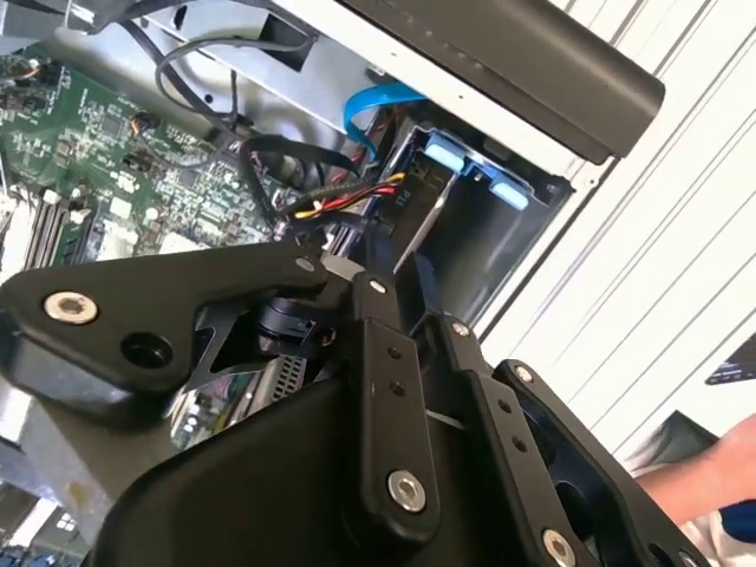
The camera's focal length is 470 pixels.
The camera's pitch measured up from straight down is 25°.
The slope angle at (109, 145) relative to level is 2°.
